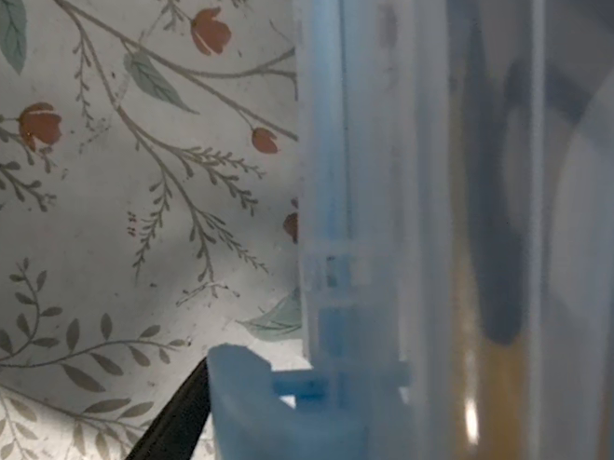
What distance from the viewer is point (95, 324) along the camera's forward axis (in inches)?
7.21

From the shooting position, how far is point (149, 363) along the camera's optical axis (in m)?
0.184

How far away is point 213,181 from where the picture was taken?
182 mm

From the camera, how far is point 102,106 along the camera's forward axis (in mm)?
180

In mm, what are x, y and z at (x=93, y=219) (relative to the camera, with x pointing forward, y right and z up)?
(181, -60, 2)

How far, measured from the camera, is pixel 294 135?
0.182 meters

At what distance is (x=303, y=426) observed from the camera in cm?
9.9

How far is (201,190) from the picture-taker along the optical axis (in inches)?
7.17

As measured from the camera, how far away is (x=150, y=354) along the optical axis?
7.25 inches

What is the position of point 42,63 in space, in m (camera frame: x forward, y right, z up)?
(0.178, -0.072, 0.042)

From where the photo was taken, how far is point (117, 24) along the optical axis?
0.586ft

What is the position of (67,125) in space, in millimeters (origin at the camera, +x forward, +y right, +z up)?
(180, -66, 27)
